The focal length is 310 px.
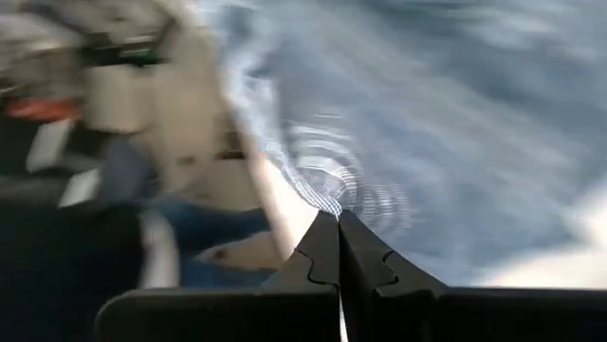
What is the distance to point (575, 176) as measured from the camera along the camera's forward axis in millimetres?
282

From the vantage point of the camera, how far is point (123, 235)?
730 mm

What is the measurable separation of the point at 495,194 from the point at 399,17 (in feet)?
0.848

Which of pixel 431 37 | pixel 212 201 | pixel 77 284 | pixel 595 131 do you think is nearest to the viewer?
pixel 595 131

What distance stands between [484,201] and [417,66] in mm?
184

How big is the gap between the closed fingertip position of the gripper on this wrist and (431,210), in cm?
28.5

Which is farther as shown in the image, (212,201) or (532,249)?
(212,201)

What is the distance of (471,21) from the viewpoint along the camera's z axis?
0.352 metres

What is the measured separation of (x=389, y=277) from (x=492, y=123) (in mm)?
334

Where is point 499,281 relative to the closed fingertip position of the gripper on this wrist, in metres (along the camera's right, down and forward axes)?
(0.188, 0.094, 0.200)

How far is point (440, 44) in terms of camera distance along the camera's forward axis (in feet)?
1.221

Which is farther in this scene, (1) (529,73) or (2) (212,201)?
(2) (212,201)

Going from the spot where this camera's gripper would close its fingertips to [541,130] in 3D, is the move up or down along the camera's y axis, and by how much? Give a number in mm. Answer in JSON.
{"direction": "up", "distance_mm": 60}

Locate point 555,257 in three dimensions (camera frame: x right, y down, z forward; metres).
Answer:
(0.236, 0.081, 0.284)

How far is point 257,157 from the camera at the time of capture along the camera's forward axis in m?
0.549

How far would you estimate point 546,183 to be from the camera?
0.294 metres

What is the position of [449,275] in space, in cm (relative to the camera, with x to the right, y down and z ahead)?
(16.1, 11.6, 33.8)

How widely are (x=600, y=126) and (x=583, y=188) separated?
2.27 inches

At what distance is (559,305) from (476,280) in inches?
13.48

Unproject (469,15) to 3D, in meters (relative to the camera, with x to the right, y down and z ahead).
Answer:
(0.194, -0.183, 0.354)

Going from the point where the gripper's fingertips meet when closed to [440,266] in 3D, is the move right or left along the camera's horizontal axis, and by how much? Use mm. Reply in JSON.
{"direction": "right", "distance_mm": 143}

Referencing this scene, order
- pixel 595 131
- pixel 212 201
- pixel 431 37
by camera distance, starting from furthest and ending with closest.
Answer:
1. pixel 212 201
2. pixel 431 37
3. pixel 595 131

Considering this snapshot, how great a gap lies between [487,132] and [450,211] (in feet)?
0.311

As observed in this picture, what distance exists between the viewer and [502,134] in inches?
12.65

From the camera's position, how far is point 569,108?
0.950 ft

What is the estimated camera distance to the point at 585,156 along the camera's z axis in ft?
0.915
